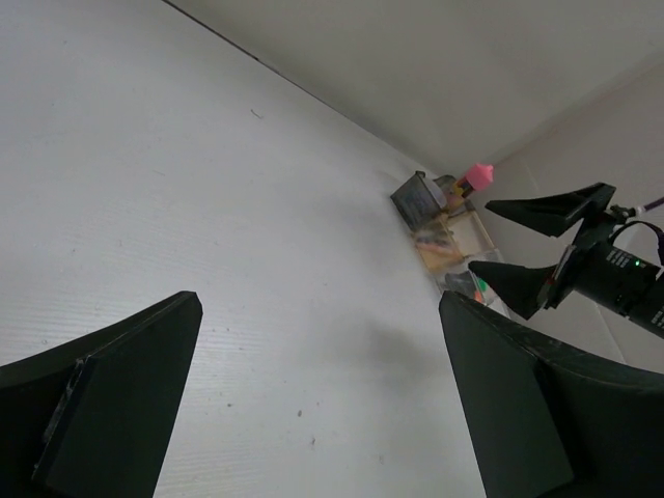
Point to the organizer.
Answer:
(441, 229)

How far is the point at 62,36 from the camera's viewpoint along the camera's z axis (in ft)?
1.18

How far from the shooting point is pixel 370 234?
0.58 meters

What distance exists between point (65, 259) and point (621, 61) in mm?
905

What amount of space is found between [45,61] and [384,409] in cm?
45.0

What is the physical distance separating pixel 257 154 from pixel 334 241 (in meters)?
0.14

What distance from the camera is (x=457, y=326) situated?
5.17 inches

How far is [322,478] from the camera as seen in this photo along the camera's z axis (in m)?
0.34

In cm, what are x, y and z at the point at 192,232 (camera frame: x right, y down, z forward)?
(-12.7, -2.0, 36.1)

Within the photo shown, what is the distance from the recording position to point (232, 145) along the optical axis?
457mm

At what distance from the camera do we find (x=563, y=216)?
1.199ft

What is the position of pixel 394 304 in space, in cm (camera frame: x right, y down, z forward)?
(8.0, 6.6, 54.0)

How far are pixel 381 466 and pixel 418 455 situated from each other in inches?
2.54

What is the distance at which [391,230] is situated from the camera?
2.056 feet

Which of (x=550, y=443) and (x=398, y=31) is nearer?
(x=550, y=443)

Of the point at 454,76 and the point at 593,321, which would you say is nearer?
the point at 454,76

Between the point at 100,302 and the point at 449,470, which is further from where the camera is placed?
the point at 449,470

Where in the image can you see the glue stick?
(477, 174)

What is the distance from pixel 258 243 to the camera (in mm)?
415
